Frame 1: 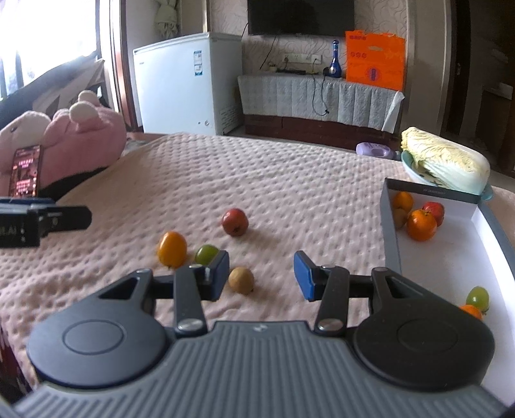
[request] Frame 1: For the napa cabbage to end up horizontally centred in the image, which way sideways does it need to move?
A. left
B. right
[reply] A. left
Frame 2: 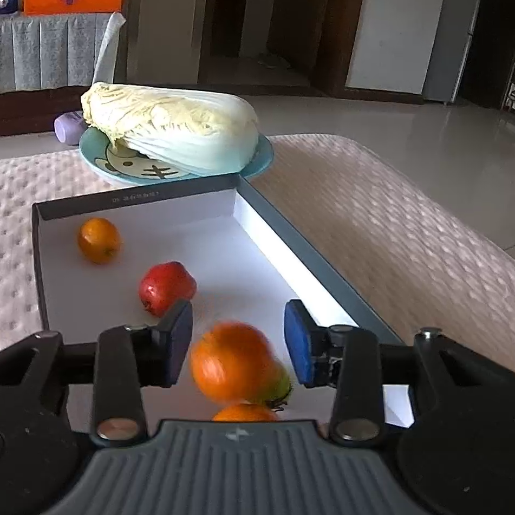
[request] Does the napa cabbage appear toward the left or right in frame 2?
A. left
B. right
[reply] A. left
